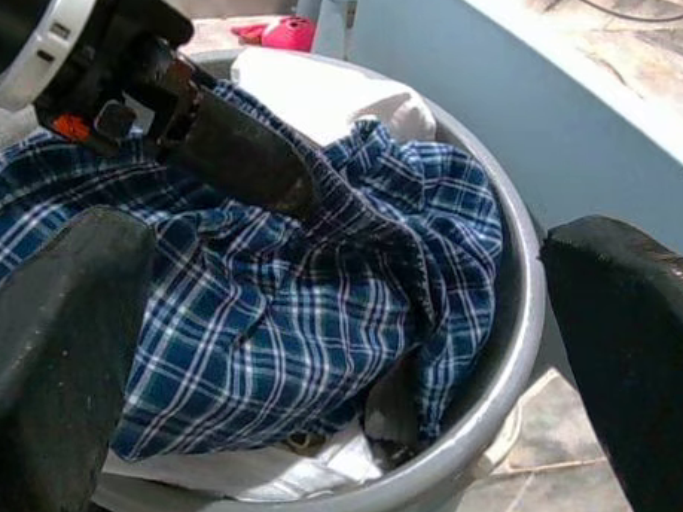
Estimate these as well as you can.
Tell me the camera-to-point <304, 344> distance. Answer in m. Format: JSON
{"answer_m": 0.283}
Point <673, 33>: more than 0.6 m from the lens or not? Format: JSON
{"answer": true}
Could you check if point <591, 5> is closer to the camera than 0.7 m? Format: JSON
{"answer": false}
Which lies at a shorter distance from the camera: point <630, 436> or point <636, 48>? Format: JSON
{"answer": "point <630, 436>"}
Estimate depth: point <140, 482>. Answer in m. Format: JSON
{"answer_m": 0.259}
